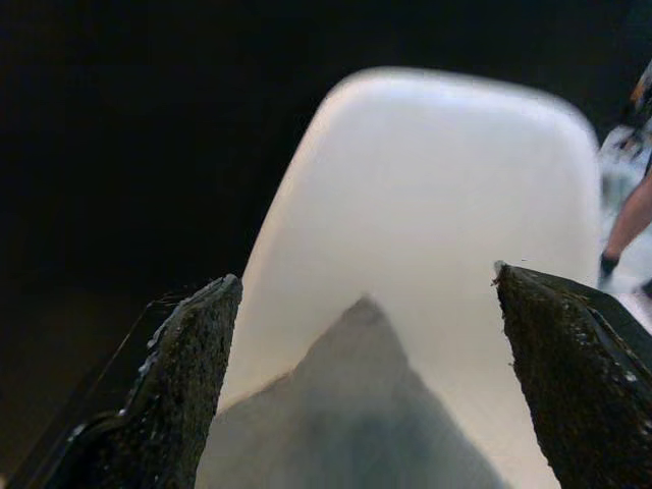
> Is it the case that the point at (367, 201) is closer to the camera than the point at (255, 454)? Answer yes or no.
no
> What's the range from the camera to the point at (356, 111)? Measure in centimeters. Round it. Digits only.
38
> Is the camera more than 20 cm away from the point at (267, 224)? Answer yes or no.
yes
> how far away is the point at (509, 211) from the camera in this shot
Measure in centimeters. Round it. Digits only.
40
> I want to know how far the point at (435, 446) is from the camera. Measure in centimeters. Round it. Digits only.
38
